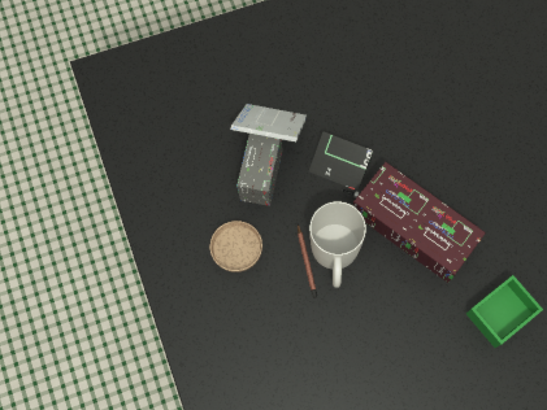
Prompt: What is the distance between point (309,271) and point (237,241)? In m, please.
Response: 0.11

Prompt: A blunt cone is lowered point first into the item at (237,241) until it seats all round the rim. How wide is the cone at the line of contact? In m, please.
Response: 0.07

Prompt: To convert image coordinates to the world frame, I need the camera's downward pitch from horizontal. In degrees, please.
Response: 71

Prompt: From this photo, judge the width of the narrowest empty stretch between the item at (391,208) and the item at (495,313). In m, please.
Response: 0.05

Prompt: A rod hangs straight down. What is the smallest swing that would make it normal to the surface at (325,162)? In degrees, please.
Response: 31

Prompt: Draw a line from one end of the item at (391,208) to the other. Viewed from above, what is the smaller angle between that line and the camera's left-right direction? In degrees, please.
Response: 38

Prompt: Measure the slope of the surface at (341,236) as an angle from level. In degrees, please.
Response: 0

